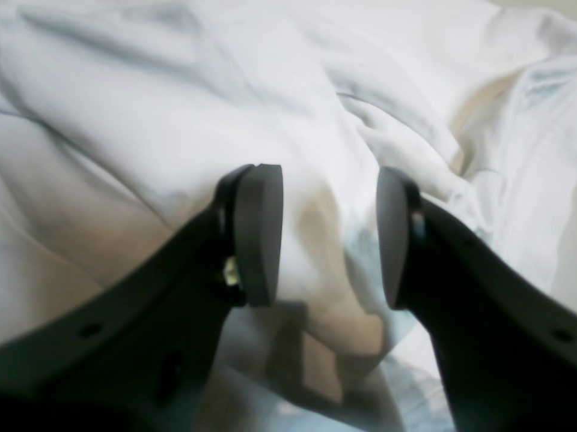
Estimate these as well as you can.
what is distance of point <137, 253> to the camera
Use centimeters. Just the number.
14.0

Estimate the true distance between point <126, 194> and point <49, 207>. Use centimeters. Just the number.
2.9

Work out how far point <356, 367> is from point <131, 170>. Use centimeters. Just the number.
11.9

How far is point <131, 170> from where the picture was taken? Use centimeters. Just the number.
13.8

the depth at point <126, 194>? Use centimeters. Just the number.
14.3

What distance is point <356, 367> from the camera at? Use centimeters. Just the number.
13.0

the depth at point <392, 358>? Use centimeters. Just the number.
12.8

